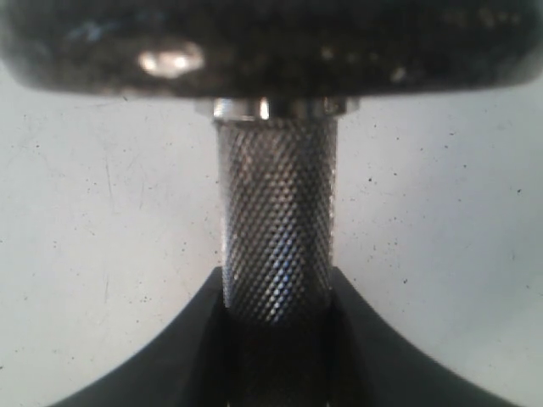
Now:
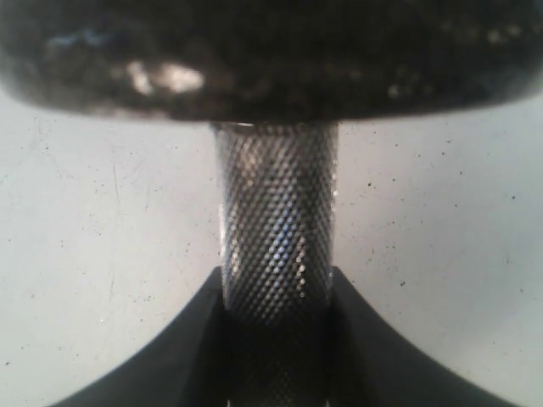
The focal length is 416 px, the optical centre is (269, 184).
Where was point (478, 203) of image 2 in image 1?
[482, 197]
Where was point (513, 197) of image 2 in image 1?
[519, 190]
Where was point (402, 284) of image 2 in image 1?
[405, 281]
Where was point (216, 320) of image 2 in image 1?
on the gripper
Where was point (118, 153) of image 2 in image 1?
[111, 151]
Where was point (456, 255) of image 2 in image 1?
[459, 251]
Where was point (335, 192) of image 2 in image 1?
[335, 188]
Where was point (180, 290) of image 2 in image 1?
[177, 290]
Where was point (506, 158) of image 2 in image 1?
[511, 151]
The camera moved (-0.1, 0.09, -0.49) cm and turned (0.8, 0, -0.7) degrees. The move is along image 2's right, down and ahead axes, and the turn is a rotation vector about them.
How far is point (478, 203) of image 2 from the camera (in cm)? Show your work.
Match in image 1: (482, 197)
Lens distortion: small
Without the rotation = (482, 197) rotated by (-0.8, 0, 0.7) degrees = (482, 205)
Parallax in x = 482 - 478 = 4 px, too small to triangulate
Depth: about 17.5 cm
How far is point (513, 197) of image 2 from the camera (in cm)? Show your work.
Match in image 1: (519, 190)
Lens distortion: small
Without the rotation = (519, 190) rotated by (-0.8, 0, 0.7) degrees = (519, 199)
Parallax in x = 519 - 513 = 6 px, too small to triangulate
Depth: about 17.6 cm
